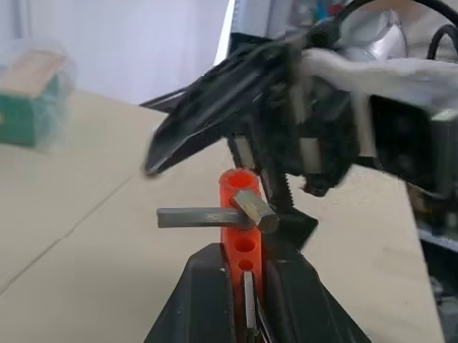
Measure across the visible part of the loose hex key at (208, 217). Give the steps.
True size ~ 2.0 cm
Edge pixels: (156, 217), (247, 218)
Apparent size = sqrt((247 - 156)**2 + (218 - 217)**2) = 91 px
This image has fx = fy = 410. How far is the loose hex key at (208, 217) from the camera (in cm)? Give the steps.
Depth = focal length * true size / apparent size = 410 * 2.0 / 91 = 9.0 cm
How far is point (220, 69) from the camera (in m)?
0.16
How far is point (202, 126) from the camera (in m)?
0.15
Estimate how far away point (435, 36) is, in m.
0.23
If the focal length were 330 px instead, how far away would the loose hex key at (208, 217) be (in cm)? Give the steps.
Depth = focal length * true size / apparent size = 330 * 2.0 / 91 = 7.3 cm
